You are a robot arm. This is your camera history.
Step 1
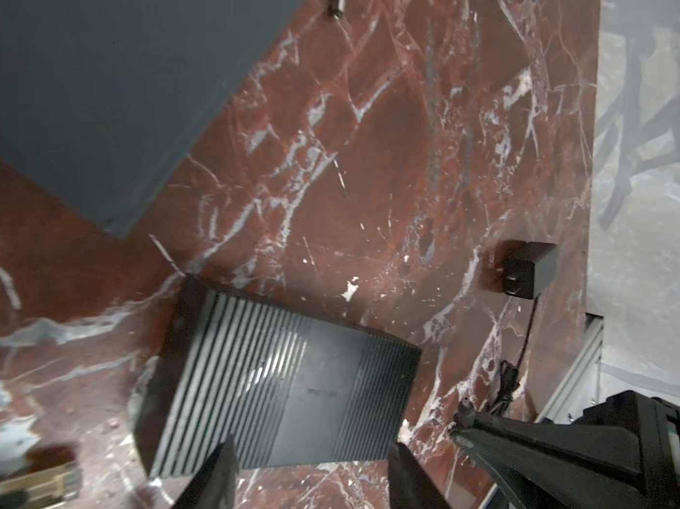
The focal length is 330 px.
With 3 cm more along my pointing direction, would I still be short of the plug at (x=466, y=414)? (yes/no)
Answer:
Yes
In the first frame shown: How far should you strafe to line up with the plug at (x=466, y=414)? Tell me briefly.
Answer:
The left/right gap between the gripper fingers and the plug at (x=466, y=414) measures 8.9 cm right.
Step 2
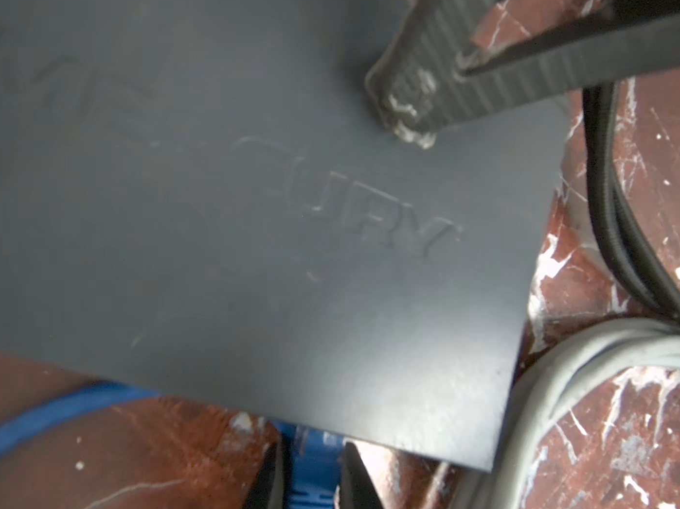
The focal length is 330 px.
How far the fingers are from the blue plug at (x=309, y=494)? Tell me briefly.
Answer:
The blue plug at (x=309, y=494) lies roughly 1.2 cm from the fingertips.
